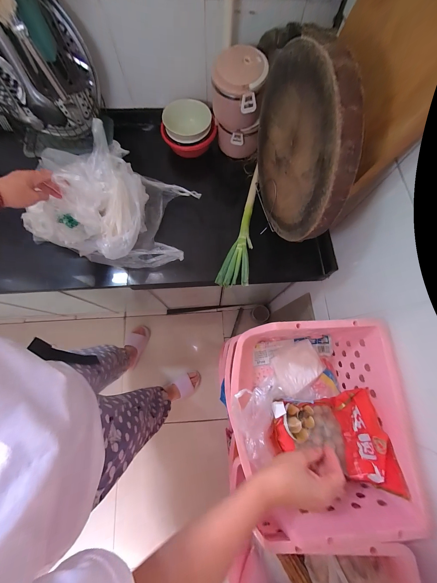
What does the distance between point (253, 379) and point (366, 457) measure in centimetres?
27.2

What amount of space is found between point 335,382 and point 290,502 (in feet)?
1.134

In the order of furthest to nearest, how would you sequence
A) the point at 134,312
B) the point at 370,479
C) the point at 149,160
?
the point at 134,312, the point at 149,160, the point at 370,479

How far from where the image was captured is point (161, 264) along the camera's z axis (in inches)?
23.60

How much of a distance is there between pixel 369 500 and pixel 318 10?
1.117 m

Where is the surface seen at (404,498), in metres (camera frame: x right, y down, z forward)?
(0.331, 0.369, 0.375)

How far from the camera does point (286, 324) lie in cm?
42.1

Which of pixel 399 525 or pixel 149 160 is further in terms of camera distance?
pixel 149 160

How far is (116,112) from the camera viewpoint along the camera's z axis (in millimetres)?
722

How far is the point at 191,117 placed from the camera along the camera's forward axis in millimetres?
691

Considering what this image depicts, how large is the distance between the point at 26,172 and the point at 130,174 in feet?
0.675

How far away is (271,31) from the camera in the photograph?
554 mm

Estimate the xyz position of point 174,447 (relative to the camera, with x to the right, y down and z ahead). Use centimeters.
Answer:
(-22.5, 79.0, 106.7)

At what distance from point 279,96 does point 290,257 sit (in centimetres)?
38.5

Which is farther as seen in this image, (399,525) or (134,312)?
(134,312)

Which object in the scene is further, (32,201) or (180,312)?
(180,312)

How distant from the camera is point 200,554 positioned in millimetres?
259

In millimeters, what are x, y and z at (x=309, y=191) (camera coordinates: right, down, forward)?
(179, -197, 415)

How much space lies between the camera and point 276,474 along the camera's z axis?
32.0 centimetres

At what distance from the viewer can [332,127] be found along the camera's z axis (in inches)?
12.46

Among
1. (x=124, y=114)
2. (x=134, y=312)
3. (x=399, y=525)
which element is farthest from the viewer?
(x=134, y=312)

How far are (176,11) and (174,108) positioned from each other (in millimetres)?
194

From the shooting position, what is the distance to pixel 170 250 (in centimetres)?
57.5
